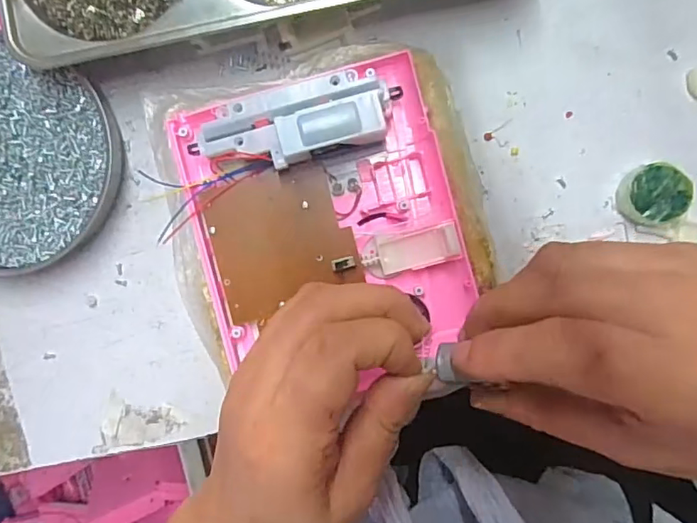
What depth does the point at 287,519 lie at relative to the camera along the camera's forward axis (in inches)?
7.66

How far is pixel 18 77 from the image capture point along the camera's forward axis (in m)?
0.31

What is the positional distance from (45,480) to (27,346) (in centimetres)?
74.7

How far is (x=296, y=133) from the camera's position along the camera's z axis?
0.25 meters

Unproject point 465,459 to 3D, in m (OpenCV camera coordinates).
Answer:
(0.067, 0.115, 0.318)

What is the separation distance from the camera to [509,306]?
0.19m

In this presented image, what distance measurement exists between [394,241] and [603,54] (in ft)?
0.53

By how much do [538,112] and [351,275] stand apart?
0.14 m

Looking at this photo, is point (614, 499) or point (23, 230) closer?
point (23, 230)

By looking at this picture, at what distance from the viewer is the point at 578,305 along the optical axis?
0.17 meters

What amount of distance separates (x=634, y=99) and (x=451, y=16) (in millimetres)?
114

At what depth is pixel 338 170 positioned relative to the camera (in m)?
0.28

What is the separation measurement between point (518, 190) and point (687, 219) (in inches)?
3.70

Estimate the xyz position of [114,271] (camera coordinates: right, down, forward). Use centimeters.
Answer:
(-14.4, 0.6, 32.9)

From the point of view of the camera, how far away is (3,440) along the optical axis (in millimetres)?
338

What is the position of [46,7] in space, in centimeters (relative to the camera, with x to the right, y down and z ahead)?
(-16.0, -13.4, 27.9)

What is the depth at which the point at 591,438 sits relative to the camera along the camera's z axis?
7.62 inches

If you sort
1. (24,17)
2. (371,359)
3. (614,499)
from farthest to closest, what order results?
(614,499), (24,17), (371,359)

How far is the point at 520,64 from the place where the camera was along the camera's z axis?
311mm

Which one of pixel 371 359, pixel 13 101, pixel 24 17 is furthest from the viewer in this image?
pixel 13 101

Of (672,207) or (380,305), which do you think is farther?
(672,207)

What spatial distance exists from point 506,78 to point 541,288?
0.579 feet

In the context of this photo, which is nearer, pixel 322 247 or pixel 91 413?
pixel 322 247
